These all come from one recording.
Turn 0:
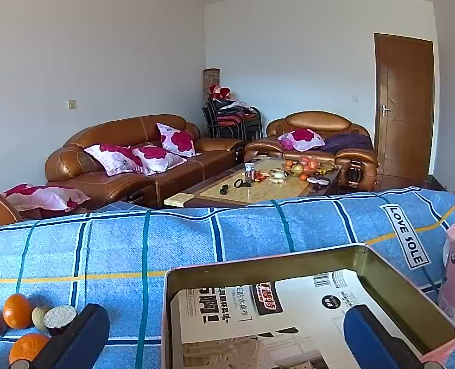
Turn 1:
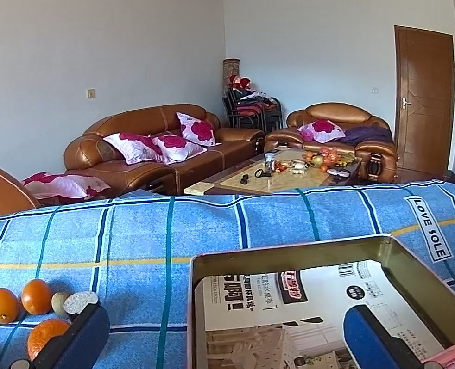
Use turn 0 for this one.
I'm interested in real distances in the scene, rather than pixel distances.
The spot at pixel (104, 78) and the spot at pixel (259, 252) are 2.973m apart.
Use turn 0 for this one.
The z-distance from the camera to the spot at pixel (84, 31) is 2.310m.
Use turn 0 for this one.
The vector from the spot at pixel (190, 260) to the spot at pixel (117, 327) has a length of 0.100m.
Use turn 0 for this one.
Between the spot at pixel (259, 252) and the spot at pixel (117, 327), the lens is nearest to the spot at pixel (117, 327).
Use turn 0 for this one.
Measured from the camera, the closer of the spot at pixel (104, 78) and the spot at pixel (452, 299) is the spot at pixel (452, 299).
